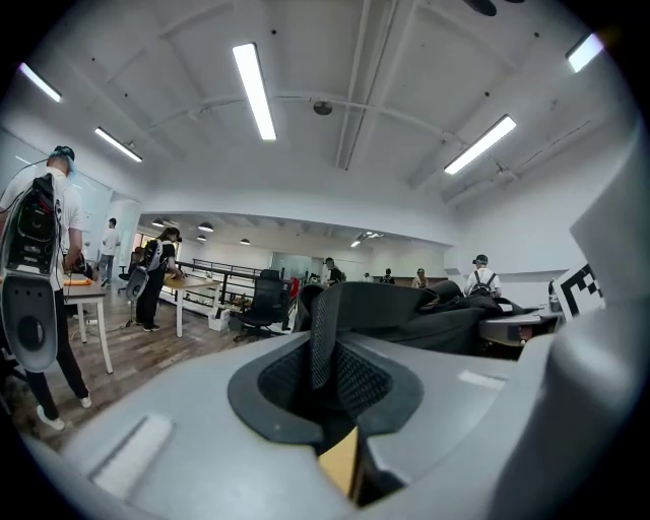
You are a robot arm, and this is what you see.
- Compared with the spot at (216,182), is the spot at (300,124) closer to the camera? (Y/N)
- Y
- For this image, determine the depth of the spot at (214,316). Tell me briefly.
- 2.23 m, roughly.
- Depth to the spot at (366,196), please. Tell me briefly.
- The depth is 2.99 m.
